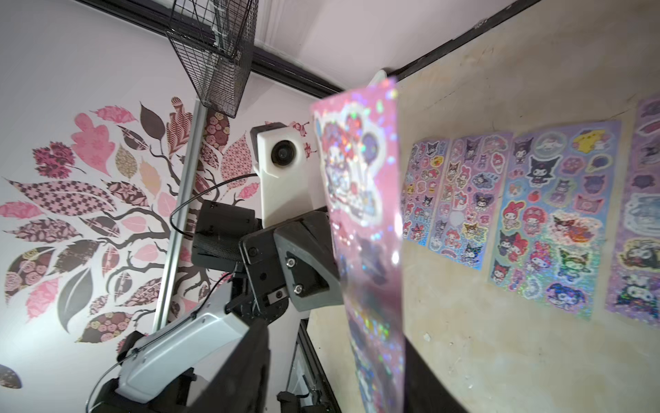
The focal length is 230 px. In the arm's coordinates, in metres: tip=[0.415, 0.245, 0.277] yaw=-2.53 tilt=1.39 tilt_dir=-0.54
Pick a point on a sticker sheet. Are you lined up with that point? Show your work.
Sticker sheet: pixel (560, 171)
Where the gripper would land if lowered straight down: (625, 361)
Offset right in the picture ≈ 0.042 m (as if seen from straight overhead; perspective puts the point's pixel left of the landing spot)
Offset up in the picture ≈ 0.147 m
Picture right, in the arm's axes = (cos(yaw), sin(yaw)) = (cos(-2.53), sin(-2.53)) = (-0.819, -0.574)
Picture up, in the arm's axes = (-sin(yaw), cos(yaw)) = (0.574, -0.819)
Move = offset right × picture right + offset up × picture up = 0.042 × (-0.819, -0.574) + 0.147 × (0.574, -0.819) = (0.050, -0.145) m
New position = tip + move = (0.415, 0.245) + (0.050, -0.145) = (0.465, 0.100) m
Distance to move = √(0.050² + (-0.145)²) = 0.153 m
Lined up (within 0.02 m)? 0.153 ≥ 0.02, so no
